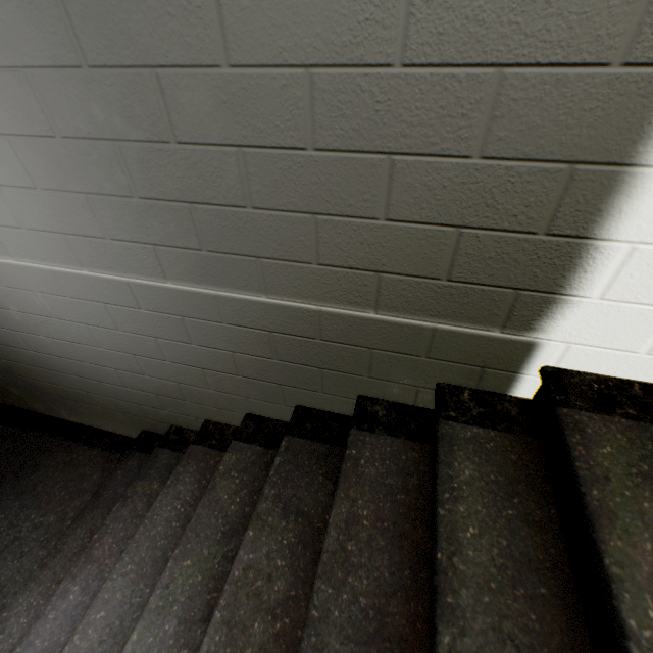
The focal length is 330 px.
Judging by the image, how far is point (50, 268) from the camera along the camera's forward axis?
142 cm

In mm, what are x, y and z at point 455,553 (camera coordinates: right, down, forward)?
(330, 580, 834)

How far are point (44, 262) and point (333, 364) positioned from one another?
1311 mm

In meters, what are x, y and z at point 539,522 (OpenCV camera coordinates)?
(0.58, 0.53, 0.88)

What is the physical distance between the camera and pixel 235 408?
5.86 ft

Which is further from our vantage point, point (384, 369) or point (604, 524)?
point (384, 369)

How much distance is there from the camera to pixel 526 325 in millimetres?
1003

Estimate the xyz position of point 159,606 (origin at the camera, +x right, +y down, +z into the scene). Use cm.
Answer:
(-60, 100, 117)

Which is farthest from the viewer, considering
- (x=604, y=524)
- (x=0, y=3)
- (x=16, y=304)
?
(x=16, y=304)

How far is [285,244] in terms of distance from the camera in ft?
3.40

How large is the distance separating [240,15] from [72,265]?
3.85ft

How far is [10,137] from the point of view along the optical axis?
1.04 m

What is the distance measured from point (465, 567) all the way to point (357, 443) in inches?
20.5

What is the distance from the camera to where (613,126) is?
661 mm

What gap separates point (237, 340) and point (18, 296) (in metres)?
1.18

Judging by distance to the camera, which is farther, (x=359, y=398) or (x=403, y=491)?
(x=359, y=398)

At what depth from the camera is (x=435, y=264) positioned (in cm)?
95

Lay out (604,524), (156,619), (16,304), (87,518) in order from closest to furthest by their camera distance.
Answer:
(604,524)
(156,619)
(16,304)
(87,518)

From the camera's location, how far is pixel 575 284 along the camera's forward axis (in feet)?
2.90

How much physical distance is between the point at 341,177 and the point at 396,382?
31.7 inches

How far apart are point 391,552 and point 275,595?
41 cm

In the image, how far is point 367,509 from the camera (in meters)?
1.08
